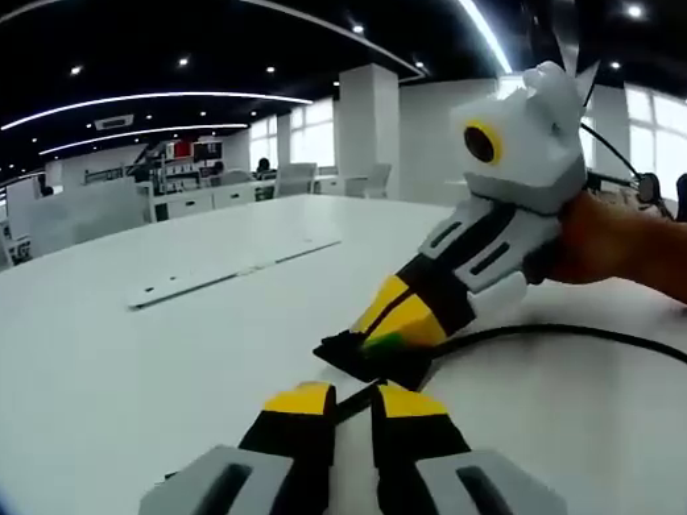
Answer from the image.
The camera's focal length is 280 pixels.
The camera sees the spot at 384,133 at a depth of 409.4 centimeters.
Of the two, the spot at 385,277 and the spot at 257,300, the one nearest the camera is the spot at 257,300.
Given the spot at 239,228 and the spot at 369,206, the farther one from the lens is the spot at 369,206.
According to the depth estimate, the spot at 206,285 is 27.3 centimeters from the camera.
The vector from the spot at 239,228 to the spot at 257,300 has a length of 34.3 centimeters.
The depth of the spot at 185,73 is 320.7 centimeters.
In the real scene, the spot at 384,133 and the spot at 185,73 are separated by 347.9 centimeters, point to point.
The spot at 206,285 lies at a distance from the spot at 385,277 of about 19.1 centimeters.
